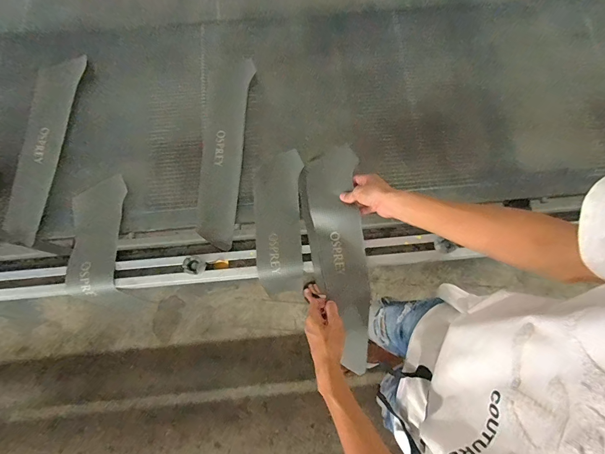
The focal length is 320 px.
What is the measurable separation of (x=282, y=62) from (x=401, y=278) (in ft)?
3.33

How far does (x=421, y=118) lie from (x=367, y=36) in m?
0.25

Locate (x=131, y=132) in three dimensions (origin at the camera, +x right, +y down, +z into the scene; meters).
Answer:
(-0.394, -0.219, 0.752)

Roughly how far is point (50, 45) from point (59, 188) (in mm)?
384

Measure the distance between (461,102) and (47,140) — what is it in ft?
3.22

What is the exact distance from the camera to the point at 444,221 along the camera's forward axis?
0.50 metres

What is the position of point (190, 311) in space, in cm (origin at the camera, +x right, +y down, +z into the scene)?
(-46.9, 35.7, 136.0)

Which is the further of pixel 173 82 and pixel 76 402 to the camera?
pixel 76 402

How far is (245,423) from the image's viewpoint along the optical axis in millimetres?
1263

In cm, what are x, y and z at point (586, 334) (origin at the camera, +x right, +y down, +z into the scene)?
(23.4, 8.8, 26.3)

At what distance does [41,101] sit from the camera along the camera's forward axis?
78.0cm

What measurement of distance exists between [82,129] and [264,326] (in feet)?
3.10

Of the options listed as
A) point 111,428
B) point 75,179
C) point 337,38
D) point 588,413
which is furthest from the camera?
point 111,428

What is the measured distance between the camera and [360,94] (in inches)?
30.41

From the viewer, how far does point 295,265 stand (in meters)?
0.64

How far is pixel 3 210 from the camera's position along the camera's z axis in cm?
71.1

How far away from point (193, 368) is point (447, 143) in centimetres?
123.6

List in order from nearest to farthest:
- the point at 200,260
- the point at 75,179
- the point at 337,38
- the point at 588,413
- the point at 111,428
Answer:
the point at 588,413 < the point at 200,260 < the point at 75,179 < the point at 337,38 < the point at 111,428

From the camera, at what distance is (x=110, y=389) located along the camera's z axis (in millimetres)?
1297

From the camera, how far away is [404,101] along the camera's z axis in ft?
2.56

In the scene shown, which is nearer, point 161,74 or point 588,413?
point 588,413

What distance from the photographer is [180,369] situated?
1.31 m

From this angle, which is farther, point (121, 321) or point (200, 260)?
point (121, 321)
